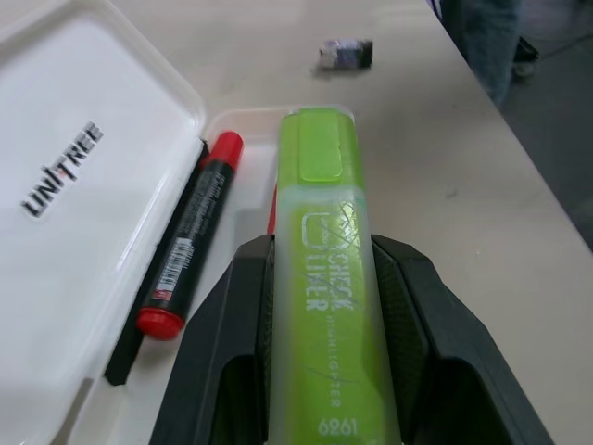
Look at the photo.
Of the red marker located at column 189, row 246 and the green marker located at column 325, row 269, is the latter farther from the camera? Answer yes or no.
no
